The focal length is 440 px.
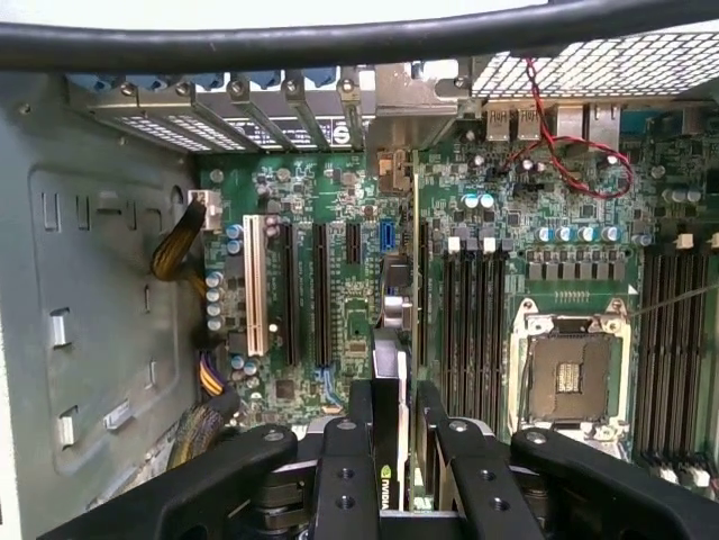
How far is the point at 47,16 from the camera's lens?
0.117 meters

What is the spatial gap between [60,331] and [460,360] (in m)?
0.213

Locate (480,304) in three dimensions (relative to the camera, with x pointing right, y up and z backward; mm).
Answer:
(75, -18, -273)

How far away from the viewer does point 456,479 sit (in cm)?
8.4

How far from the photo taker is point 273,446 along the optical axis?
98mm

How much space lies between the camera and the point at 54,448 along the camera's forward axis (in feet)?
0.519

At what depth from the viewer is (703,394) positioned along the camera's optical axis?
279 millimetres

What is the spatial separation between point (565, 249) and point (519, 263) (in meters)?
0.030

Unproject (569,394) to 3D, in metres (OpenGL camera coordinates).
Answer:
(0.134, -0.076, -0.280)

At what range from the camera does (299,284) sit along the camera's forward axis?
0.279 meters

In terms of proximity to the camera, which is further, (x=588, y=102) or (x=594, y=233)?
(x=594, y=233)

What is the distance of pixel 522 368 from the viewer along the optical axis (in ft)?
0.917

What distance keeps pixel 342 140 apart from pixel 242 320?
5.04 inches

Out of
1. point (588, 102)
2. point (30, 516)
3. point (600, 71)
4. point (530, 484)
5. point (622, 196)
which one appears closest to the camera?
point (530, 484)

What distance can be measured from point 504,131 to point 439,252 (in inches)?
3.12

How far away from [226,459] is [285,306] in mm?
183

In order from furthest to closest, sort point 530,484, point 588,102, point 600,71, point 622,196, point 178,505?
point 622,196
point 588,102
point 600,71
point 530,484
point 178,505

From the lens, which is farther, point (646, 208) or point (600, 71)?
point (646, 208)

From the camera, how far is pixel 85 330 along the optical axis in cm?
17.6

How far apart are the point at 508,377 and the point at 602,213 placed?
0.117m

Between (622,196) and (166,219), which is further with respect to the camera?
(622,196)

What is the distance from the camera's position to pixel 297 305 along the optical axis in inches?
10.94

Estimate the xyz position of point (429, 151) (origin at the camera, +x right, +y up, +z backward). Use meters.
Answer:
(0.043, 0.076, -0.270)
